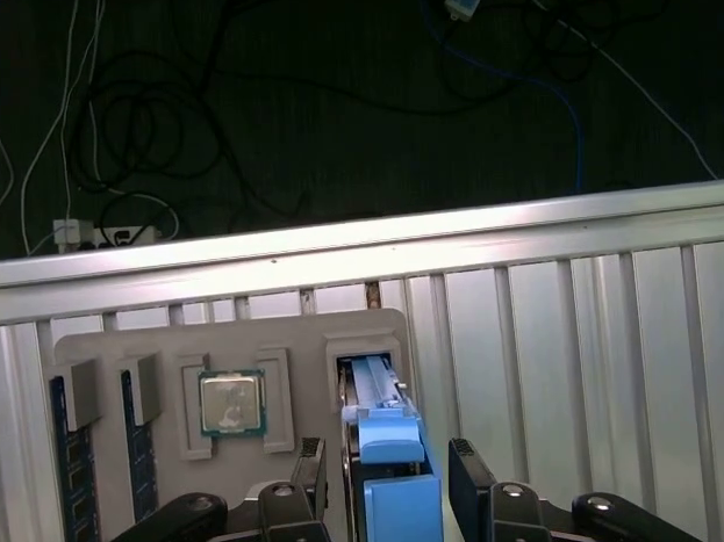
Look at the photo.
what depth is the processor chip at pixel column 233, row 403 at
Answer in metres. 0.26 metres.
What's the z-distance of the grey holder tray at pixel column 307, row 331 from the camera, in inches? 11 inches.
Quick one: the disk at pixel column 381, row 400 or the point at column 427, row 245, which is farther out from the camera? The point at column 427, row 245.
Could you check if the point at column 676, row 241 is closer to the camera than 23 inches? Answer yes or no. Yes.
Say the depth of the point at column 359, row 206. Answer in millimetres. 1115 millimetres.
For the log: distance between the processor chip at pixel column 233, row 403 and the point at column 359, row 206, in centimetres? 89 centimetres.
